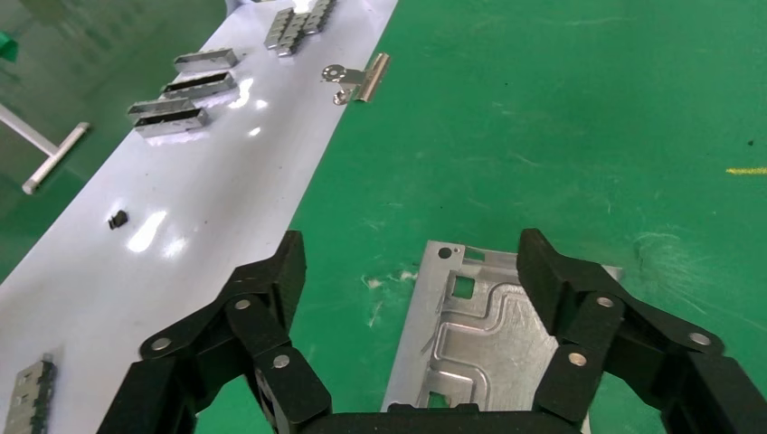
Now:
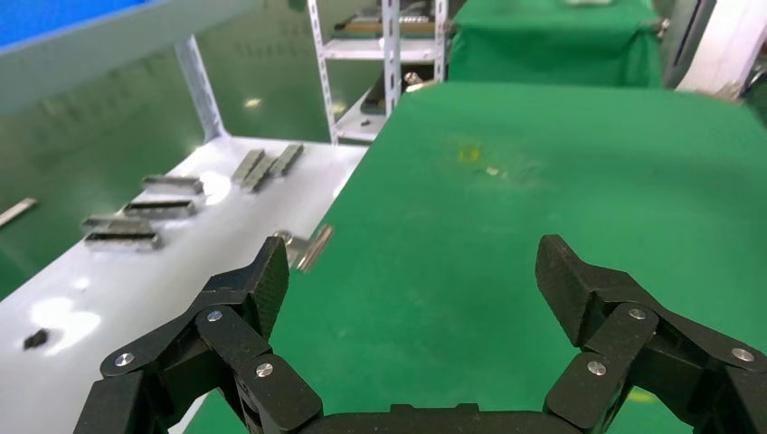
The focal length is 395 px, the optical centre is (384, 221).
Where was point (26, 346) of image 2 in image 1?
[112, 225]
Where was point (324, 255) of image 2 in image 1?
[384, 83]
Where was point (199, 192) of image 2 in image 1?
[234, 63]
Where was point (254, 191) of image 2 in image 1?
[291, 53]
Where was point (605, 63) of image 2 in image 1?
out of view
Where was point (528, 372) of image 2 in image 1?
[652, 162]
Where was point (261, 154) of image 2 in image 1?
[291, 12]
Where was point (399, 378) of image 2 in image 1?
[494, 188]
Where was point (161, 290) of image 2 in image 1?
[219, 162]
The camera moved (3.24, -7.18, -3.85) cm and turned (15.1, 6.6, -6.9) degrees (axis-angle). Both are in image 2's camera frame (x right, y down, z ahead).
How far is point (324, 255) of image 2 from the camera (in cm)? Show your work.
Match in image 1: (384, 83)
Lens distortion: small
Corrected for the turn = (384, 83) rotated by (-15.1, -6.6, 6.9) degrees = (349, 190)
Shift in y = 190 - 255 = -65 px
Pixels from centre = 190 - 221 = -31 px
Depth = (focal length * move down - pixels from centre * move ahead) / shift = (395 * (-7.18) - (-31) * (-3.85)) / (-65) = (-2836.1 - 119.35) / (-65) = -2955.45 / (-65) = 45.5 cm
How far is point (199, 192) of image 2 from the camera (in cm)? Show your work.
Match in image 1: (234, 63)
Lens distortion: small
Corrected for the turn = (234, 63) rotated by (-15.1, -6.6, 6.9) degrees = (206, 151)
Shift in y = 151 - 192 = -41 px
Pixels from centre = 151 - 221 = -70 px
Depth = (focal length * move down - pixels from centre * move ahead) / shift = (395 * (-7.18) - (-70) * (-3.85)) / (-41) = (-2836.1 - 269.5) / (-41) = -3105.6 / (-41) = 75.7 cm
